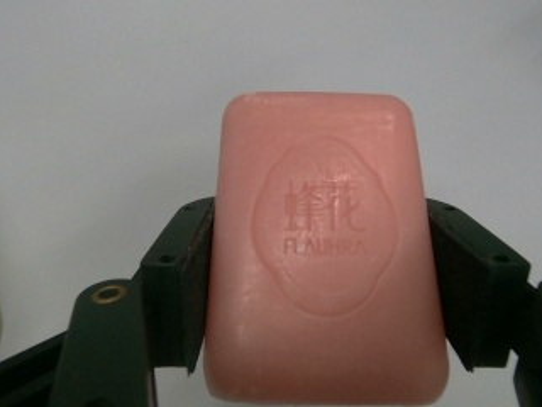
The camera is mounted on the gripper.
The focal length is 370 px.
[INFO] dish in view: False.
